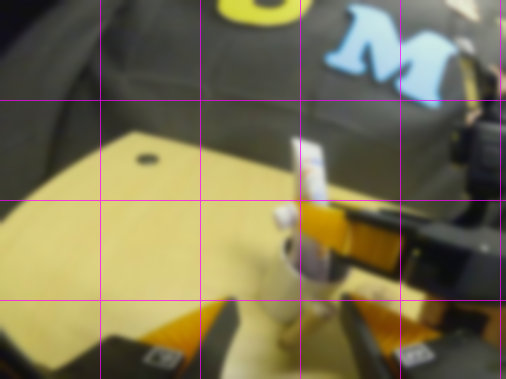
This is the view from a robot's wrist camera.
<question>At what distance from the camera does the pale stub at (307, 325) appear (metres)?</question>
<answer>0.175 metres</answer>
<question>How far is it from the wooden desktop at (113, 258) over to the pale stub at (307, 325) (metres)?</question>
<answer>0.263 metres</answer>
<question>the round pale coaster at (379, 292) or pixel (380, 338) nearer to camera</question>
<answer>Pixel (380, 338)</answer>
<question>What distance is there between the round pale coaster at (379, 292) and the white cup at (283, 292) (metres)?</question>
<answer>0.226 metres</answer>
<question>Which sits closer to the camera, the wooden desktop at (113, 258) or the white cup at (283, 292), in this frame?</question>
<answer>The white cup</answer>
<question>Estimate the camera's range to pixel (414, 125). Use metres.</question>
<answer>0.554 metres</answer>
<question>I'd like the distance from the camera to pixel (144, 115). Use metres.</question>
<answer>0.664 metres</answer>
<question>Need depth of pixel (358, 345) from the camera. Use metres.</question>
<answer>0.077 metres</answer>
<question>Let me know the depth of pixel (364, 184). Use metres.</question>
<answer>0.691 metres</answer>
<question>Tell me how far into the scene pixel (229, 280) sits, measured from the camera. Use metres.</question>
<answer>0.287 metres</answer>
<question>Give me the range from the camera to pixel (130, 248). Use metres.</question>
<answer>0.284 metres</answer>
